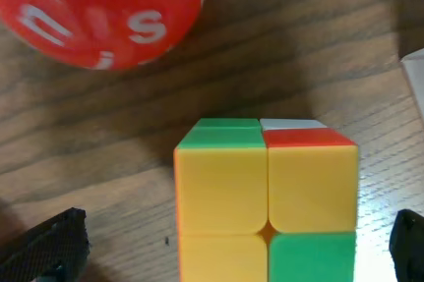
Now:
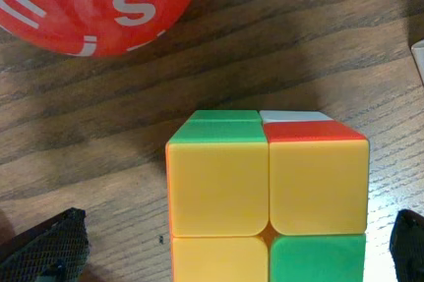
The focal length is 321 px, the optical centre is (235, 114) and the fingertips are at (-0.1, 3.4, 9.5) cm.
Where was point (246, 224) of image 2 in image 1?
[247, 223]
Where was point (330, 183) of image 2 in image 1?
[323, 184]
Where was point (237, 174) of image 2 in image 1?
[239, 177]
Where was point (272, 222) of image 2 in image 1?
[271, 221]
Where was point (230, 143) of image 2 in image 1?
[233, 149]
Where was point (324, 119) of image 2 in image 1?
[319, 127]
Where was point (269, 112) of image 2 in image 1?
[268, 120]
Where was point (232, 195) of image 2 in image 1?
[234, 196]
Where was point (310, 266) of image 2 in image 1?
[306, 263]
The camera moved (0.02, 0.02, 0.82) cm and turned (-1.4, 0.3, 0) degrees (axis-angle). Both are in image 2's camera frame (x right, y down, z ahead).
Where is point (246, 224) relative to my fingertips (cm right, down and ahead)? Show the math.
Match in image 1: (247, 223)
Lens distortion: small
Corrected for the turn = (247, 223) rotated by (1.4, -0.3, 0) degrees = (245, 214)
Shift in y = 214 - 224 = -10 px
Pixels from centre = 214 - 114 = 100 px
Depth = (focal length * move down - pixels from centre * move ahead) / shift = (321 * 0.02 - 100 * 0.82) / (-10) = (6.42 - 82) / (-10) = -75.58 / (-10) = 7.6 cm
Right of the camera = (x - centre x) * depth / focal length = (246 - 235) * 7.6 / 321 = 0.3 cm
Down from the camera = (y - centre y) * depth / focal length = (224 - 114) * 7.6 / 321 = 2.6 cm
From the fingertips = (right, down, depth) - fingertips = (0.3, 2.6, 7.6) - (-0.1, 3.4, 9.5) = (0.4, -0.8, -1.9) cm
Between the fingers? maybe
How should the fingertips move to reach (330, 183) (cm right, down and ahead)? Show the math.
Match in image 1: (323, 184)
Lens distortion: small
Corrected for the turn = (323, 184) rotated by (1.4, -0.3, 0) degrees = (321, 176)
Shift in x = 321 - 330 = -9 px, too small to triangulate
Estimated depth ≈ 7.7 cm
Right of the camera = (x - centre x) * depth / focal length = (330 - 235) * 7.7 / 321 = 2.3 cm
Down from the camera = (y - centre y) * depth / focal length = (183 - 114) * 7.7 / 321 = 1.7 cm
From the fingertips = (right, down, depth) - fingertips = (2.3, 1.7, 7.7) - (-0.1, 3.4, 9.5) = (2.4, -1.7, -1.8) cm
Between the fingers? no
